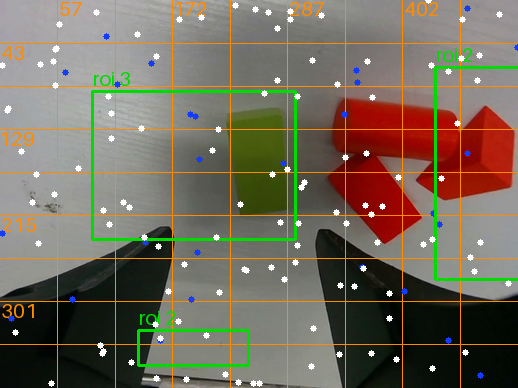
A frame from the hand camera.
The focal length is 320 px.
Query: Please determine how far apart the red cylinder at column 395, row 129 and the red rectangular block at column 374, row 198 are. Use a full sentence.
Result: A straight line from the red cylinder at column 395, row 129 to the red rectangular block at column 374, row 198 would be 0.040 metres long.
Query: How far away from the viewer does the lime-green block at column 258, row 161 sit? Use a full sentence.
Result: The depth of the lime-green block at column 258, row 161 is 0.150 metres.
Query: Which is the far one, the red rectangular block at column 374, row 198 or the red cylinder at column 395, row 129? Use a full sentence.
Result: Looking at the red rectangular block at column 374, row 198 and the red cylinder at column 395, row 129, the one further back is the red rectangular block.
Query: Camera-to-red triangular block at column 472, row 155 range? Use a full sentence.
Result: The red triangular block at column 472, row 155 is at a depth of 0.147 metres.
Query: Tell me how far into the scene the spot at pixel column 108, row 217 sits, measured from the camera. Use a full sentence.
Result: The image puts the spot at pixel column 108, row 217 at a depth of 0.171 metres.
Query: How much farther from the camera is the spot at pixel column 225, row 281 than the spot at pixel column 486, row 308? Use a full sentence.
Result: In this image, the spot at pixel column 225, row 281 is behind the spot at pixel column 486, row 308 by roughly 0.154 metres.
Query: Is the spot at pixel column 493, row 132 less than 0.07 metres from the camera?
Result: No.
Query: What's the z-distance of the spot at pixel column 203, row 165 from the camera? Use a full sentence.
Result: The camera is separated from the spot at pixel column 203, row 165 by 0.159 metres.
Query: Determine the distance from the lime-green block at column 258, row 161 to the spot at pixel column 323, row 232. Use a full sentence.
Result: Measured point to point, the lime-green block at column 258, row 161 and the spot at pixel column 323, row 232 are 0.045 metres apart.
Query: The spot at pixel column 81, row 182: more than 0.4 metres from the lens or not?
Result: No.
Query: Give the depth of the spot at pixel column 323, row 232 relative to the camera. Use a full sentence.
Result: Looking through the camera, the spot at pixel column 323, row 232 is about 0.141 metres away.
